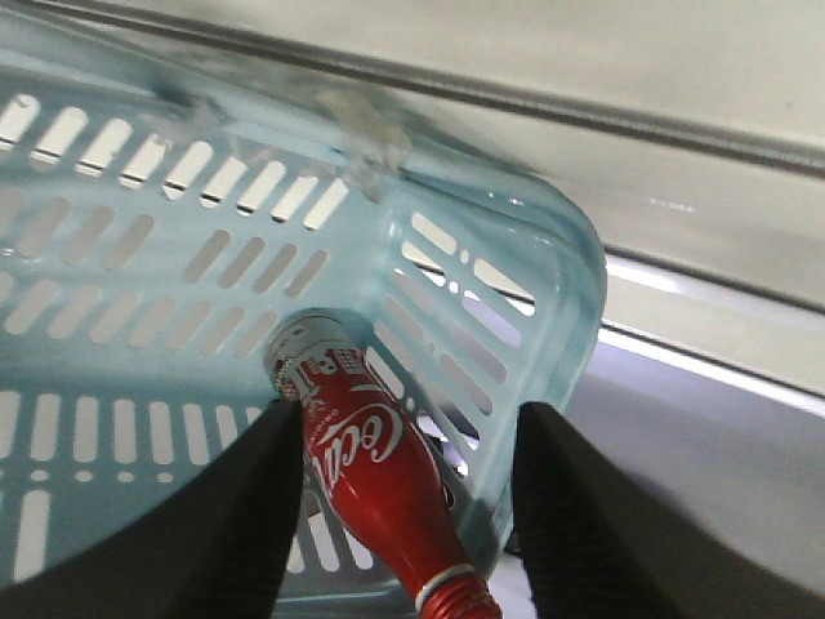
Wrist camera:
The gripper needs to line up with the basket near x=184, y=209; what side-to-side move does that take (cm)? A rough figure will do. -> left by 10
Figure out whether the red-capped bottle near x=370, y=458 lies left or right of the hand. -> left
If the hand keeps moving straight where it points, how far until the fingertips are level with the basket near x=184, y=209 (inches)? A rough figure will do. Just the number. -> 7
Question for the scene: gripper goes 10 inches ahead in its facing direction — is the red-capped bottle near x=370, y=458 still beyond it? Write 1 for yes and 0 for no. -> 0
